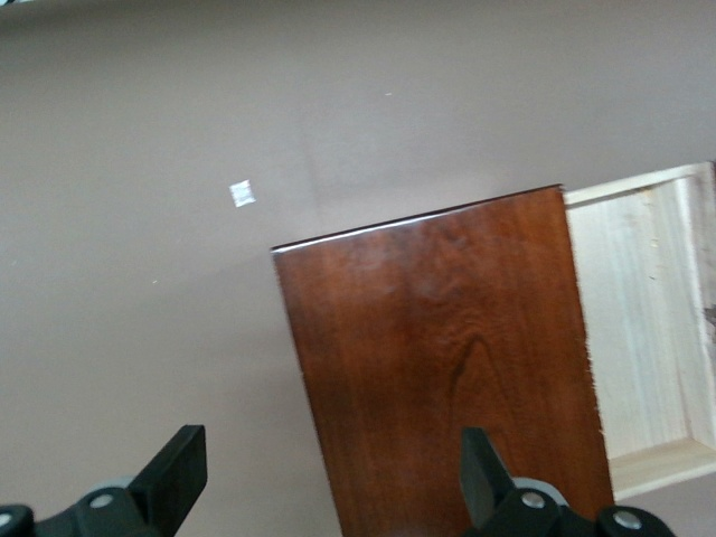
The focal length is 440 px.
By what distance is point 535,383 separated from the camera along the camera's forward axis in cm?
38.7

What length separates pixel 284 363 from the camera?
59.0cm

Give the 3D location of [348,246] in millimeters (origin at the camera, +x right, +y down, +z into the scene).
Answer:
(-11, -23, 367)

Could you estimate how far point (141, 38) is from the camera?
0.54 m

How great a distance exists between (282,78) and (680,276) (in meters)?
0.52

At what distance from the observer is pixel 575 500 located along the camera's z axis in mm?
401

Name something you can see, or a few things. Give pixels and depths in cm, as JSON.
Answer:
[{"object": "box", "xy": [448, 358], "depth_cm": 38.1}]

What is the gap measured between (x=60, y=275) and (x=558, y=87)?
2.297 feet

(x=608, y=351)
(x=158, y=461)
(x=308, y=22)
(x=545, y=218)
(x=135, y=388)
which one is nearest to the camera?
(x=158, y=461)

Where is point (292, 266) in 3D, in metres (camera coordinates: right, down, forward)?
(-0.058, -0.006, 0.368)

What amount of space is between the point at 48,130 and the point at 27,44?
0.10 m

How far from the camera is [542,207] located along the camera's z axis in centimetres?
37.0

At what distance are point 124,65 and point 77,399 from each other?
1.463ft

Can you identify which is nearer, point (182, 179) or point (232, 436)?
point (182, 179)

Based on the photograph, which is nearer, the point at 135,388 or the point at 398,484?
the point at 398,484

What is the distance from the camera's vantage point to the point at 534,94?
0.56 meters

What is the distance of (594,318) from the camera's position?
482 mm

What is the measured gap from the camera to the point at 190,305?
0.58m
